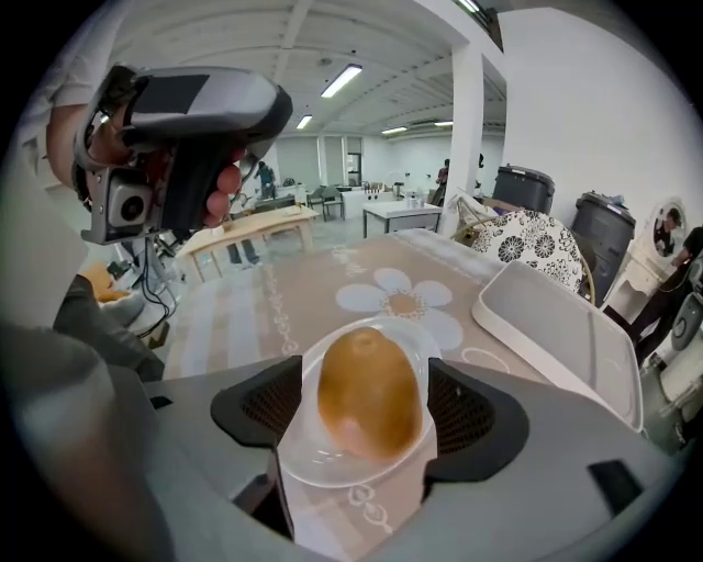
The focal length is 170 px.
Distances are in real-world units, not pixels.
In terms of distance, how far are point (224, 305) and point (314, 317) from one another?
159 millimetres

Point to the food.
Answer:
(368,392)

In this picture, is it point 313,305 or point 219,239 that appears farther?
point 219,239

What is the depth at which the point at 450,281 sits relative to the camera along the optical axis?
263mm

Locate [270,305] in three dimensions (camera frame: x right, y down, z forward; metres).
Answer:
(-0.127, 0.038, 0.227)

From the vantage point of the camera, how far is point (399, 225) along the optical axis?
146.0cm

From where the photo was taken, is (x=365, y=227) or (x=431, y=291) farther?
(x=365, y=227)

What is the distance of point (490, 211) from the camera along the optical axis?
99.8 cm

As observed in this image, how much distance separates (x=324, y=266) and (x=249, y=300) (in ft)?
0.48

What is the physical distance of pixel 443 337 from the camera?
17.4 cm

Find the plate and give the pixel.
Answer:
(320, 453)

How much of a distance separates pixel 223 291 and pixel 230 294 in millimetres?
26

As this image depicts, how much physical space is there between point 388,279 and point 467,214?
1151mm

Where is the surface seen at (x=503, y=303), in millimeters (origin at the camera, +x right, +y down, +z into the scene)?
(218, 36, 198)

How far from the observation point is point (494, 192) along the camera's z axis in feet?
4.16

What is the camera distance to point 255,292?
0.25 metres

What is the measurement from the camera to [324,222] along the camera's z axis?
13.096ft

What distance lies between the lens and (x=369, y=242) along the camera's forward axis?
1.333 feet

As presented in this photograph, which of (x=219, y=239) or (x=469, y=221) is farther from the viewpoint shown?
(x=219, y=239)
